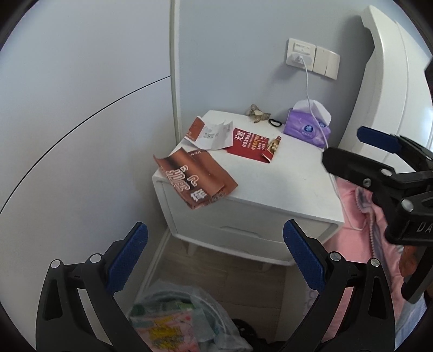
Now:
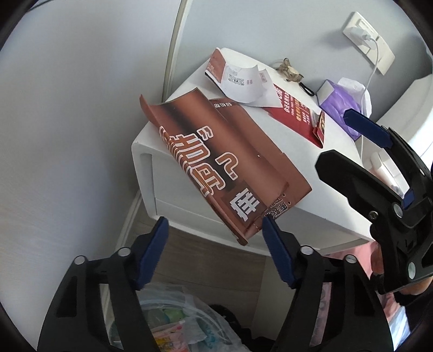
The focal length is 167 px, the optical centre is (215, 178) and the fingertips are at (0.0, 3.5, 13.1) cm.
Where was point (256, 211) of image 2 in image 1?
[204, 198]
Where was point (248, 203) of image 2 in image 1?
[200, 194]
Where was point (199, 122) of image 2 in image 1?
[182, 164]
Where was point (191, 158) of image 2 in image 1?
[175, 179]
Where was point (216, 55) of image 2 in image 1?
[196, 122]
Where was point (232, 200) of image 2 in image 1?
[192, 193]
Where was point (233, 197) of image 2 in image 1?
[193, 192]
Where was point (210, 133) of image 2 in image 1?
[186, 168]
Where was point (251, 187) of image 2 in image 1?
[203, 188]
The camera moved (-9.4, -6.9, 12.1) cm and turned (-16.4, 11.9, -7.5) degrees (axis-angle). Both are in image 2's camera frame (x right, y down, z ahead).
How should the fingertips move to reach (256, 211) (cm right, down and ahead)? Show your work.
In image 1: (204, 198)
Lens distortion: small
Corrected for the turn = (204, 198) rotated by (16.4, -11.9, 7.5) degrees = (168, 146)
Disparity in x = 168 - 256 = -88 px
Pixels from centre = 168 - 215 = -47 px
Depth = (focal length · move right - pixels from centre · move ahead) / disparity = (167 · (-9.4) - (-47) · 12.1) / (-88) = (-1569.8 - (-568.7)) / (-88) = -1001.1 / (-88) = 11.4 cm
Right of the camera ≈ 2.9 cm
Down from the camera ≈ 2.4 cm
Offset = (right, down, depth) - fingertips = (2.9, 2.4, 11.4) - (0.0, 3.5, 13.1) = (2.9, -1.1, -1.7) cm
Would the fingertips close on that exact spot? maybe
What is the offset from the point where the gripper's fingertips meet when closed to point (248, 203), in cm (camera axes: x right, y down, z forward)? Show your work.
In image 1: (200, 194)
Lens distortion: small
Corrected for the turn = (200, 194) rotated by (16.4, -11.9, 7.5) degrees = (164, 141)
Disparity in x = 164 - 248 = -84 px
Pixels from centre = 164 - 215 = -51 px
Depth = (focal length · move right - pixels from centre · move ahead) / disparity = (167 · (-9.4) - (-51) · 12.1) / (-84) = (-1569.8 - (-617.1)) / (-84) = -952.7 / (-84) = 11.3 cm
Right of the camera = (x - centre x) · depth / focal length = (248 - 215) · 11.3 / 167 = 2.2 cm
Down from the camera = (y - centre y) · depth / focal length = (203 - 178) · 11.3 / 167 = 1.7 cm
Offset = (right, down, depth) - fingertips = (2.2, 1.7, 11.3) - (0.0, 3.5, 13.1) = (2.2, -1.8, -1.8) cm
Would the fingertips close on that exact spot? no
